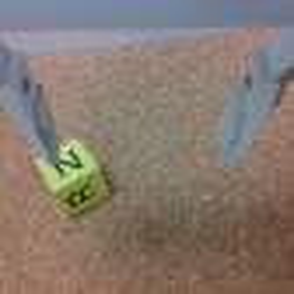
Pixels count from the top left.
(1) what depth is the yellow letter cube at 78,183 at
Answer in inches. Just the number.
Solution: 9.6
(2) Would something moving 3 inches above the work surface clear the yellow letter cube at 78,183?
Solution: yes
